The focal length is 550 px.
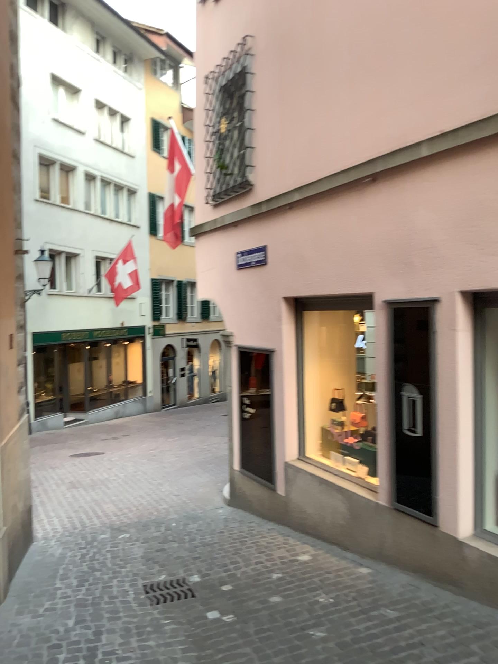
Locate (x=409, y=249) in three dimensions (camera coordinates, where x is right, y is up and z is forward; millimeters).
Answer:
(1209, 613, 4176)

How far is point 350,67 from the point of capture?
473 cm

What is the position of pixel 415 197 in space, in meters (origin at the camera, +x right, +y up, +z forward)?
(1.23, 0.99, 4.12)

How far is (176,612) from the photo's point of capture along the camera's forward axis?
3973mm

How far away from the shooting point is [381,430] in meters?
4.50

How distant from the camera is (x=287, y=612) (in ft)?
12.6

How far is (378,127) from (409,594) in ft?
11.6

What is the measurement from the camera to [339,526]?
16.4ft

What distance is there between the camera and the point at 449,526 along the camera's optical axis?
13.1 feet

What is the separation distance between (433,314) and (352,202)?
1331 millimetres

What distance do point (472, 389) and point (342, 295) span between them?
1.48m

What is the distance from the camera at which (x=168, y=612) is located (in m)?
3.98

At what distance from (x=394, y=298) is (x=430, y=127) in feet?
4.19

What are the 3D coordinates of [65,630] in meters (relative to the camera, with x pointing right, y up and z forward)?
(-1.25, -2.02, 3.72)

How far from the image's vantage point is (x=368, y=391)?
4.71 metres

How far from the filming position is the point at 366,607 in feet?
12.4
